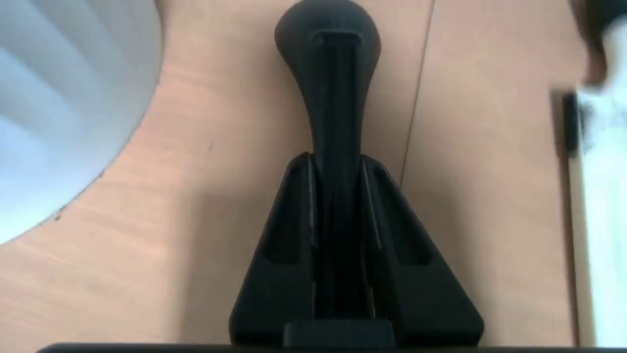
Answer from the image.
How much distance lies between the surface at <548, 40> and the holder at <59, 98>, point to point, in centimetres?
21.2 cm or so.
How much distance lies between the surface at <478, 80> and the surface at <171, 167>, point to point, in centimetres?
14.9 cm or so.
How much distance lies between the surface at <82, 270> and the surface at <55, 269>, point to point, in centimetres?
1.0 cm or so.
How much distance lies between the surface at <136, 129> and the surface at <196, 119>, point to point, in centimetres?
2.5 cm or so.
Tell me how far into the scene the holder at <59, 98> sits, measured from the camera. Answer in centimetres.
Somewhere near 9.7 cm.
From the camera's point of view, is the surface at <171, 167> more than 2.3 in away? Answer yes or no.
yes
